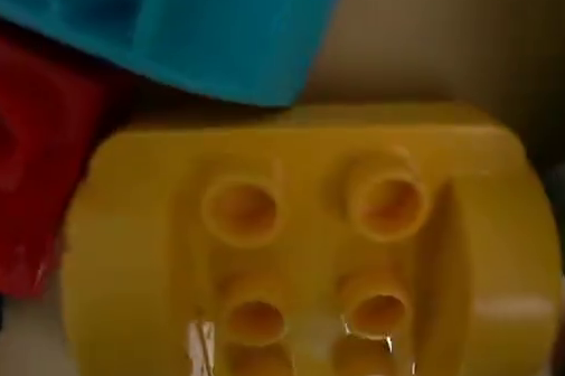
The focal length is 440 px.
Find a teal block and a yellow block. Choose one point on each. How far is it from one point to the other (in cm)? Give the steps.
Teal block: pixel (245, 22), depth ≈ 4.4 cm
Yellow block: pixel (311, 189), depth ≈ 5.6 cm
Difference across the image ≈ 1.7 cm
Depth difference = 5.6 − 4.4 = 1.2 cm
Total distance = √(difference across the image² + depth difference²) = √(1.7² + 1.2²) = 2.1 cm
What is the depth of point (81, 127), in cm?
5.1
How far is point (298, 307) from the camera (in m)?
0.064
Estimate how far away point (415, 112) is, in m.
0.062
